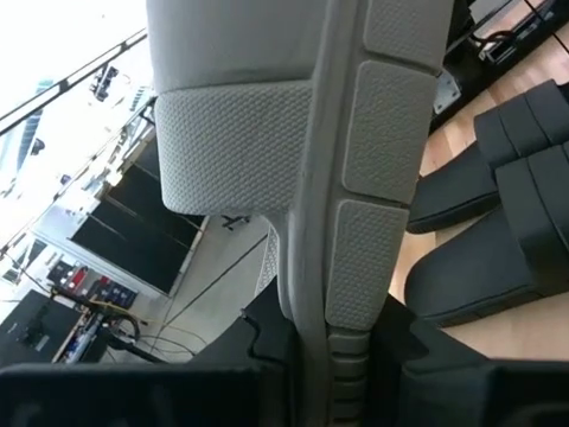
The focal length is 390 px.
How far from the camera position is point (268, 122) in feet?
0.225

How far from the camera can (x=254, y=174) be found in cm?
7.1

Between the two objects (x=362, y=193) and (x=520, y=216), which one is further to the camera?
(x=520, y=216)

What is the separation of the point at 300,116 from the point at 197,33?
24 mm

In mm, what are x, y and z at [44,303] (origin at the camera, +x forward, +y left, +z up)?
(3248, 2064, -769)

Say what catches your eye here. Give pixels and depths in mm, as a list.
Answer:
- light grey slide [366,178]: 70 mm

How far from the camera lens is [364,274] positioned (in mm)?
72

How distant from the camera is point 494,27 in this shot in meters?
0.645

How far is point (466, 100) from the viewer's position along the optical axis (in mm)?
640

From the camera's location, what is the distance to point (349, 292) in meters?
0.073

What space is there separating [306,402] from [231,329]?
24 mm

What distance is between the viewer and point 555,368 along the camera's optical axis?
0.116ft

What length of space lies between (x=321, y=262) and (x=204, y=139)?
3.2 centimetres

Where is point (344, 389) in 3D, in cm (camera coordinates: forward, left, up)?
(7.6, -1.2, -3.5)

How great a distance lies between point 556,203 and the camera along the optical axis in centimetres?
28.3

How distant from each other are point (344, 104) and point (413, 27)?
18mm

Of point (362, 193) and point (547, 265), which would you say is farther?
point (547, 265)

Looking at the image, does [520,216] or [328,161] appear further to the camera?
[520,216]
